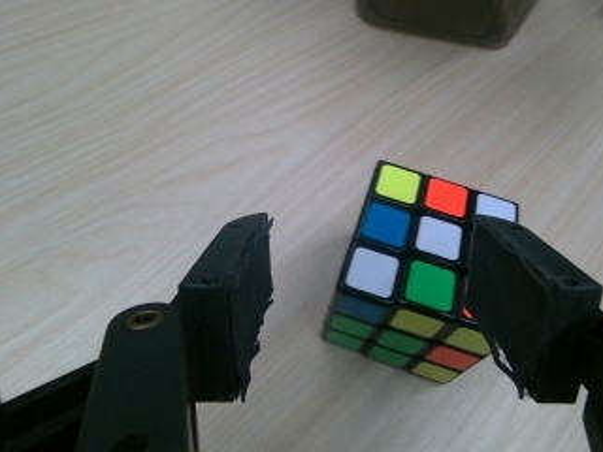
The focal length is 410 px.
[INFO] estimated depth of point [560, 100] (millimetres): 272
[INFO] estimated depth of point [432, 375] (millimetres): 162
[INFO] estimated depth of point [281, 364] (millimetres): 168
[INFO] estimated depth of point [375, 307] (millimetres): 132
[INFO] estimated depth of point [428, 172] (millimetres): 228
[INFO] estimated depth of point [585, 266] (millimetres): 199
